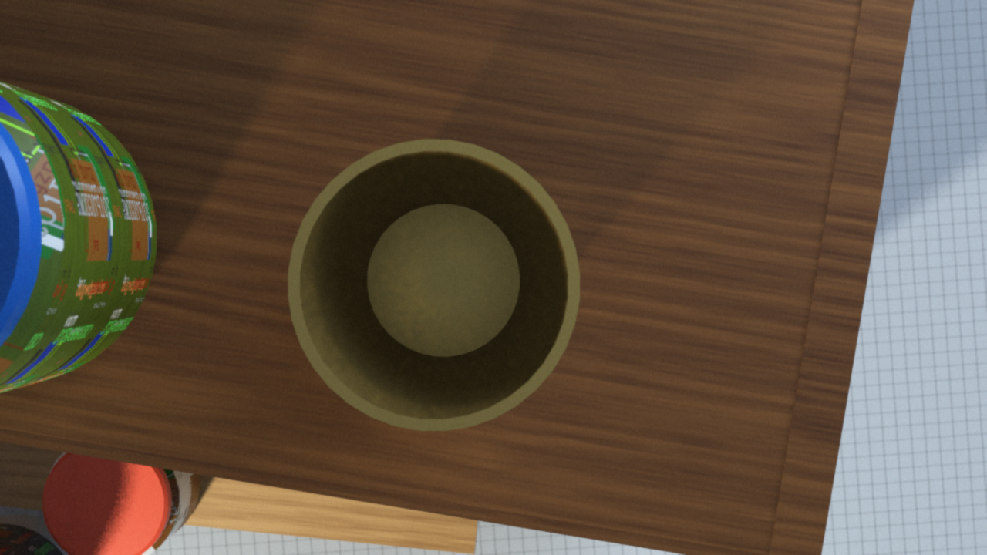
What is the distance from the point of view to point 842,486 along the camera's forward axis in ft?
3.78

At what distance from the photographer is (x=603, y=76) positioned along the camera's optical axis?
1.933 ft

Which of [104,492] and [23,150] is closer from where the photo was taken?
[23,150]

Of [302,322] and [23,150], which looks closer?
[23,150]

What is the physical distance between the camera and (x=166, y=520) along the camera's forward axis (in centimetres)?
105.5

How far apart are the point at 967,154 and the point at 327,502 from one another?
16.74 inches

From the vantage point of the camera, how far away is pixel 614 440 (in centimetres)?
59.1

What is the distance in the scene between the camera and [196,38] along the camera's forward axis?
1.933ft

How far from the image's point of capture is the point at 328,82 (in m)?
0.59

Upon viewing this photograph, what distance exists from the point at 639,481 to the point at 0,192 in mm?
231

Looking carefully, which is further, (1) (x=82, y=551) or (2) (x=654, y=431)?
(1) (x=82, y=551)

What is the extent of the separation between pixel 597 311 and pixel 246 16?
137 mm

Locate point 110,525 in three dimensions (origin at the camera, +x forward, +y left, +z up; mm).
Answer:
(1051, 204, -132)

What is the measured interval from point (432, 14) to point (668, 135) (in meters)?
0.08

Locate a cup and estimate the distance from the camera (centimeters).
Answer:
[433, 284], 58.6 centimeters

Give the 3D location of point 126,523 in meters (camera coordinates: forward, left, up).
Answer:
(1.051, 0.196, -0.131)

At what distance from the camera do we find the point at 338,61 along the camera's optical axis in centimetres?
58.9

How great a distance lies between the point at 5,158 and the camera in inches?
17.25
